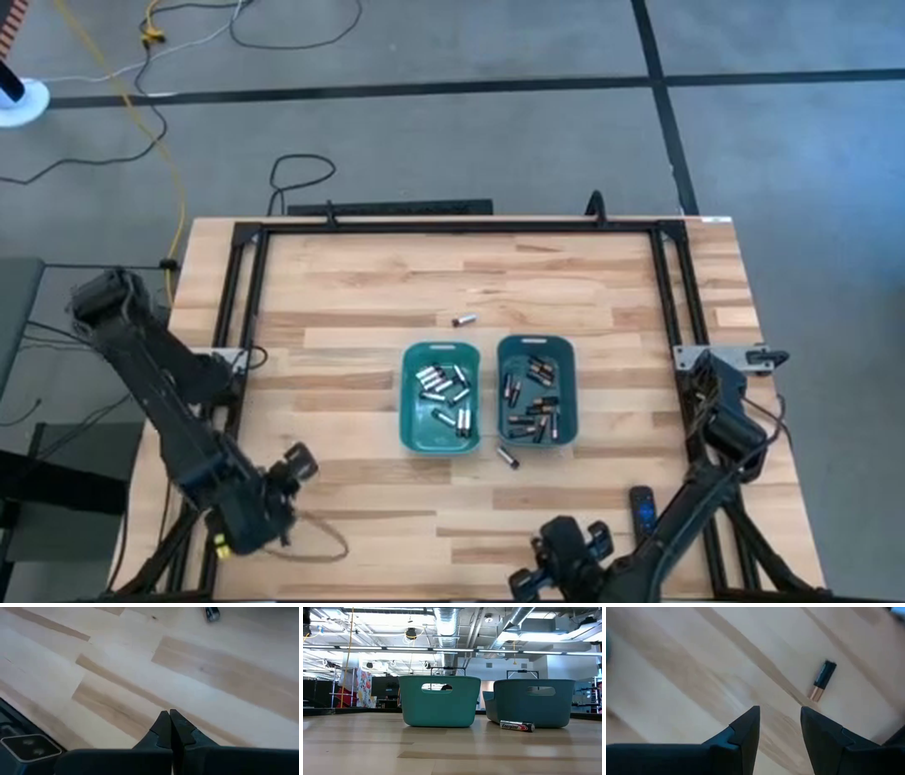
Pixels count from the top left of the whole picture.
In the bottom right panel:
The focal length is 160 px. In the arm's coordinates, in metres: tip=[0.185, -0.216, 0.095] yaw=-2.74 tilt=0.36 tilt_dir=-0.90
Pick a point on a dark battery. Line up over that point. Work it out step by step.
Dark battery: at (823, 681)
Where the gripper would land: (782, 702)
Error right in the picture: about 0.047 m
Error up in the picture: about 0.027 m
Picture right, in the arm's axes = (cos(yaw), sin(yaw)) = (cos(-2.74), sin(-2.74)) = (-0.920, -0.391)
Picture up, in the arm's axes = (-sin(yaw), cos(yaw)) = (0.391, -0.920)
Move = error right * picture right + error up * picture up = 0.047 * (-0.920, -0.391) + 0.027 * (0.391, -0.920) = (-0.033, -0.043) m
Goal = tip + move = (0.185, -0.216) + (-0.033, -0.043) = (0.152, -0.259) m
Distance to move = sqrt((-0.033)^2 + (-0.043)^2) = 0.054 m
Lined up before the move (within 0.02 m)? 0.054 >= 0.02, so no
